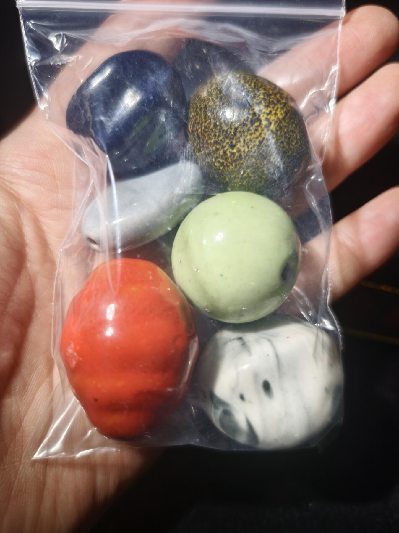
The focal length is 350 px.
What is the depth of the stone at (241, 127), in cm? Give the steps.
Endpoints: (248, 72), (248, 191)
Physical span: about 3.0 cm
Span in pixels = 191 - 72 = 119 px
Depth = focal length * physical span / span in pixels = 350 * 3.0 / 119 = 8.8 cm
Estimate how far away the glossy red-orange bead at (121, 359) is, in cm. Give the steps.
Endpoints: (129, 258), (129, 438)
Physical span: about 4.3 cm
Span in pixels = 438 - 258 = 180 px
Depth = focal length * physical span / span in pixels = 350 * 4.3 / 180 = 8.4 cm
